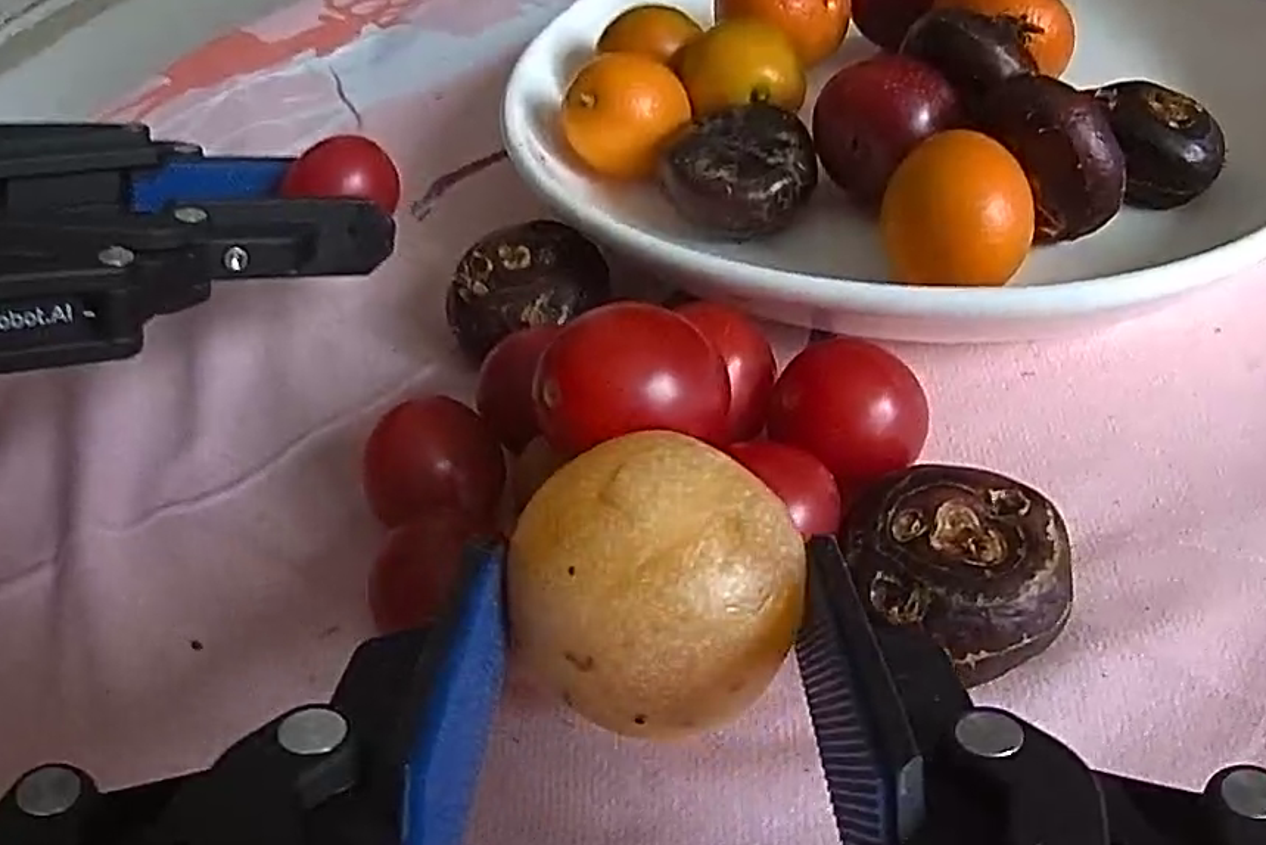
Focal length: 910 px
Looking from the camera, should the label 'the glossy red tomato-like fruit located at [619, 369] is on the left of the chestnut located at [1061, 136]' be rejected? no
Suppose the image is cut down the middle and the two halves trade places. Would the chestnut located at [1061, 136] then sit in the right-hand half? no
Would it be incorrect to say the smooth yellow round fruit located at [652, 555] sits farther from the lens than the chestnut located at [1061, 136]? yes
Suppose a sound pulse were emitted from the camera. Which would it hit later, the smooth yellow round fruit located at [652, 555] or the chestnut located at [1061, 136]? the chestnut
